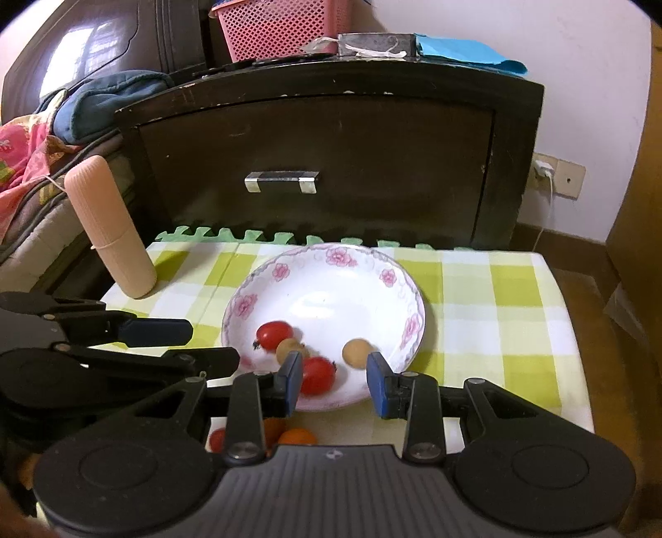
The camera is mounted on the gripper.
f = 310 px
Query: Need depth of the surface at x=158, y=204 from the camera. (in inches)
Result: 17.3 inches.
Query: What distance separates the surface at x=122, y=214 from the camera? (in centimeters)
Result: 28.8 centimeters.
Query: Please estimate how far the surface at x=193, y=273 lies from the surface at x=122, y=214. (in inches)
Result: 5.0 inches.
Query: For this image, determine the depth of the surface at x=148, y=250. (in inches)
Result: 16.8 inches.
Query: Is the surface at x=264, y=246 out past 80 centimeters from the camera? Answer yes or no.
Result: No.
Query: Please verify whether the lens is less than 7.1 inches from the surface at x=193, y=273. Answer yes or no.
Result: No.
